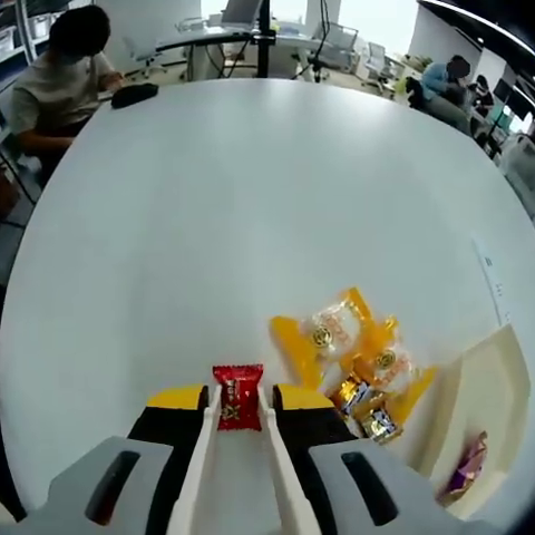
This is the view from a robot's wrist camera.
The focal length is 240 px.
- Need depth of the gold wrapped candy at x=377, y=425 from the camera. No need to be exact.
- 4 in
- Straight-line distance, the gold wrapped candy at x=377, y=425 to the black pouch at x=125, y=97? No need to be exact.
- 23 in
